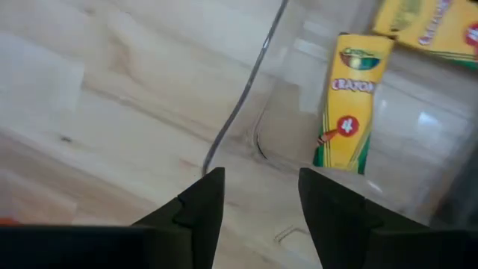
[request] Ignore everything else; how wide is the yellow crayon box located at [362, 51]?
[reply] 1.3in
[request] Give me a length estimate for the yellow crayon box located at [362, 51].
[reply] 3.8in
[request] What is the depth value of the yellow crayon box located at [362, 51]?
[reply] 6.8in
